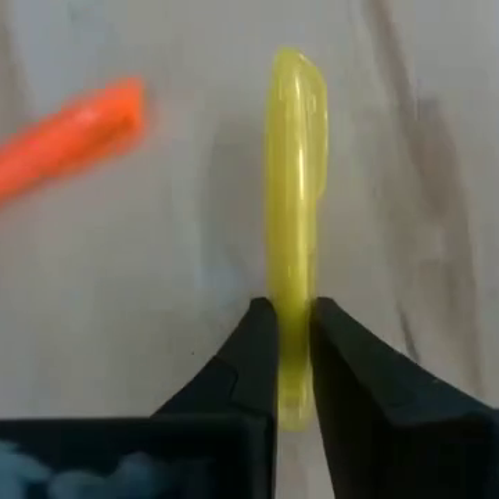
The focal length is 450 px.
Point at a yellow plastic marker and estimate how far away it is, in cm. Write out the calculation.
Pixel: (295, 104)
Edges: (266, 239), (315, 239)
Size in pixels = 315 − 266 = 49 px
True size ≈ 1.2 cm
Depth = focal length × true size / size in pixels = 450 × 1.2 / 49 = 11.0 cm
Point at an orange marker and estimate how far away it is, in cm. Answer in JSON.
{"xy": [96, 129], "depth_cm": 12.2}
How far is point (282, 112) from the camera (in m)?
0.109
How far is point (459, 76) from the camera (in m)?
0.119
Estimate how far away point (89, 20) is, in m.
0.131
